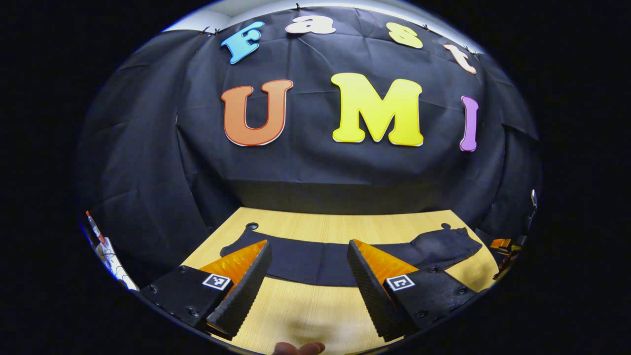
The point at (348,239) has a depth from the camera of 51 centimetres.
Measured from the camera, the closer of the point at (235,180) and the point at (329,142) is the point at (329,142).
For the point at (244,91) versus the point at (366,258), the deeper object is the point at (244,91).
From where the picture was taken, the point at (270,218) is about 66 centimetres away.
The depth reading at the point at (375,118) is 48 centimetres.
